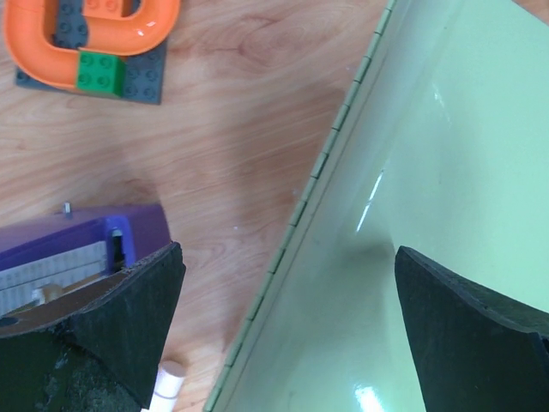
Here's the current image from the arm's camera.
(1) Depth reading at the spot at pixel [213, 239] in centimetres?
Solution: 35.2
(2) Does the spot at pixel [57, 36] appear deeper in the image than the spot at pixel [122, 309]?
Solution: Yes
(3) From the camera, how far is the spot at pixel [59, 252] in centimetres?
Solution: 23.4
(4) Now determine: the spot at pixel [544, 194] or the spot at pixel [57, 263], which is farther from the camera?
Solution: spot at pixel [57, 263]
